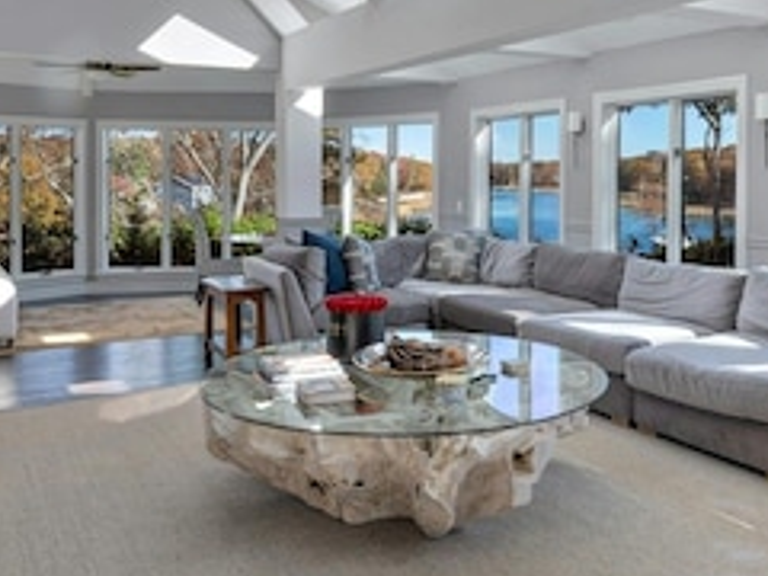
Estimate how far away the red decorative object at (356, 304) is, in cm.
426.2
